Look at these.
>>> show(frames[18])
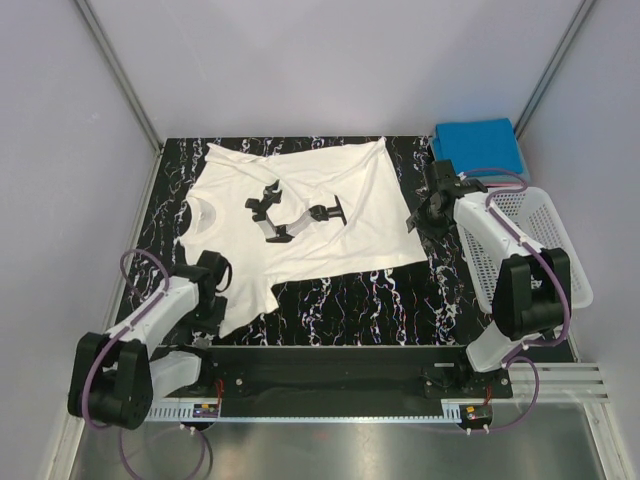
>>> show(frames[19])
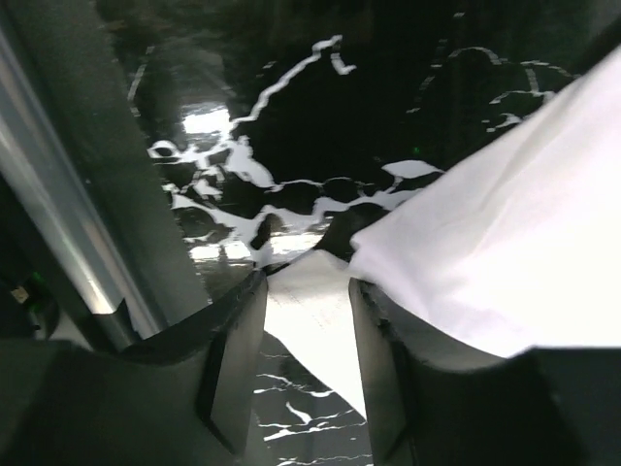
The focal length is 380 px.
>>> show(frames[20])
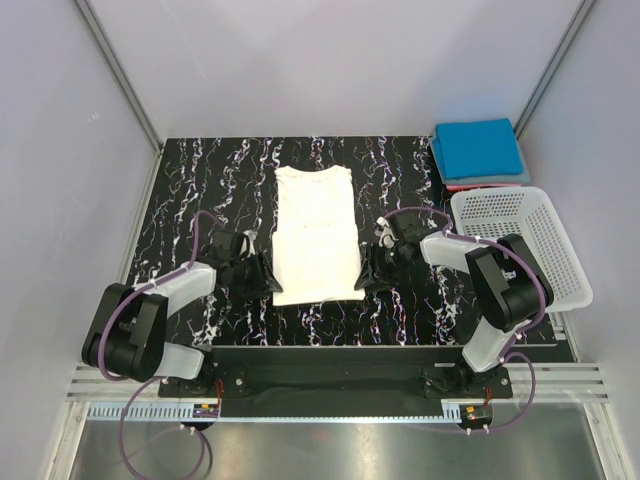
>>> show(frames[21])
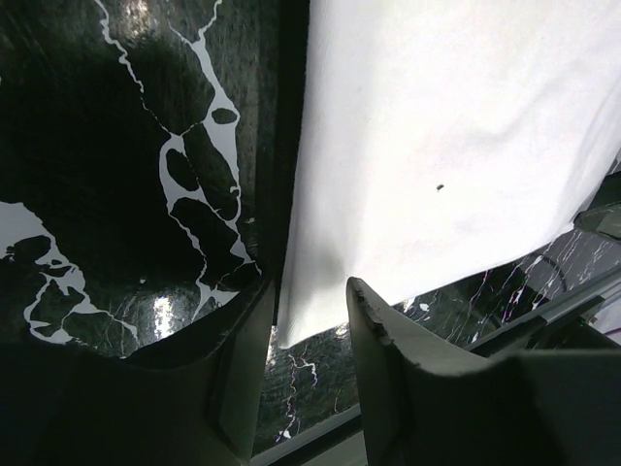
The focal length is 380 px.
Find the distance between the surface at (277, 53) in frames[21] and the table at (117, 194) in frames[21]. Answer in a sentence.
It's about 0.059 m.
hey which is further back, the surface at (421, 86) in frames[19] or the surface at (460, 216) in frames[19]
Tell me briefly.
Probably the surface at (460, 216) in frames[19].
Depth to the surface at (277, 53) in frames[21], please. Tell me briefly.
0.106 m.
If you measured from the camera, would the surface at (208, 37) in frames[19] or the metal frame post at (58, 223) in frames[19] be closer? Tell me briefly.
The surface at (208, 37) in frames[19].
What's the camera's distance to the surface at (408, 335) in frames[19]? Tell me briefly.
0.088 m from the camera.
